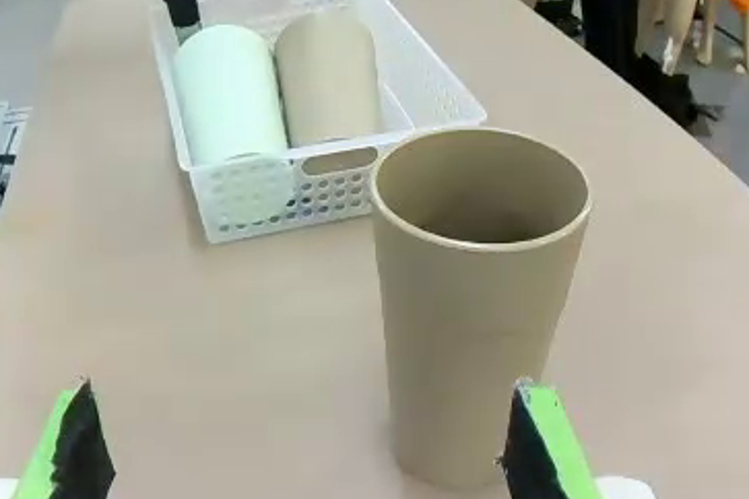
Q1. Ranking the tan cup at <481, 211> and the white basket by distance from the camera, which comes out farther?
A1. The white basket.

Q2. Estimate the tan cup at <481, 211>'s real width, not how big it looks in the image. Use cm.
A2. Approximately 7.0 centimetres.

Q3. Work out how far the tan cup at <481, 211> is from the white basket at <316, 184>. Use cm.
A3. Approximately 19.3 centimetres.

